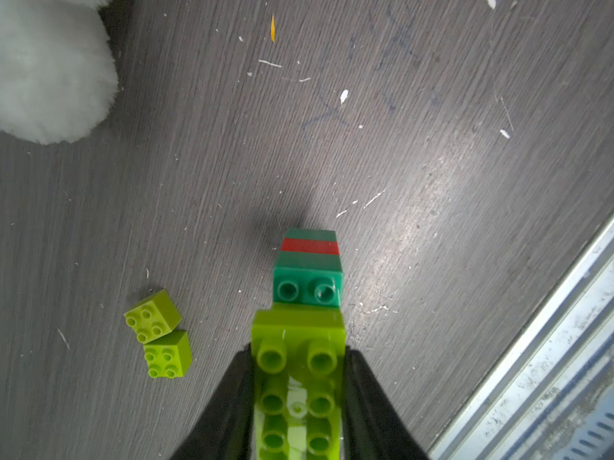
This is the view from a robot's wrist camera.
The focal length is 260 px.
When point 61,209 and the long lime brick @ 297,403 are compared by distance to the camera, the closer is the long lime brick @ 297,403.
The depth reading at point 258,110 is 185 mm.
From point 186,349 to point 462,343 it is 248 mm.
